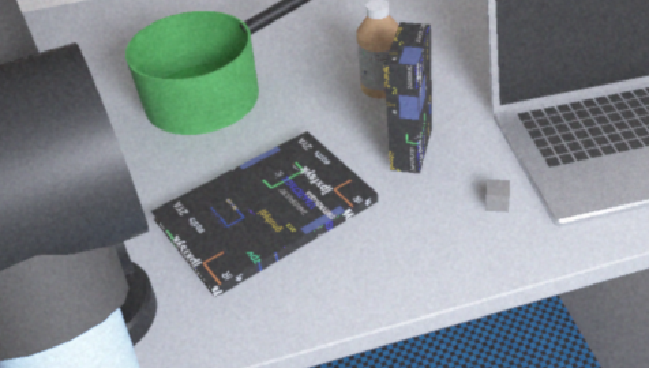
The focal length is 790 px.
Of the point at (116,259) and the cube seen at (498,195), the more remote from the camera is the cube seen at (498,195).
Of the pot seen at (203,53) and the point at (424,81), the more remote from the camera is the pot seen at (203,53).
The distance of the pot seen at (203,53) from the cube seen at (498,195) is about 52.3 cm.
The distance from the camera to the laptop seen at (616,82) comes out to 106.8 cm.
The bottle seen at (375,47) lies at roughly 106.4 cm from the camera.
From the viewpoint of this photo, the point at (630,177) is 94.6 cm away.
The point at (160,23) appears at a camera distance of 115.4 cm.
The range from the camera to the point at (169,131) is 111.4 cm.
